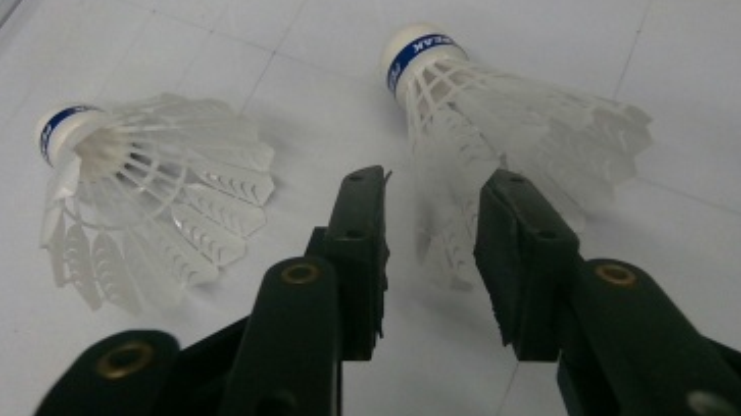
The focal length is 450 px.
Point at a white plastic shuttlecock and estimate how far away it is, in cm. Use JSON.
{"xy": [158, 188], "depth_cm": 15.7}
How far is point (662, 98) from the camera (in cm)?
14.4
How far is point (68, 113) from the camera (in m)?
0.14
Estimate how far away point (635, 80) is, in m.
0.15
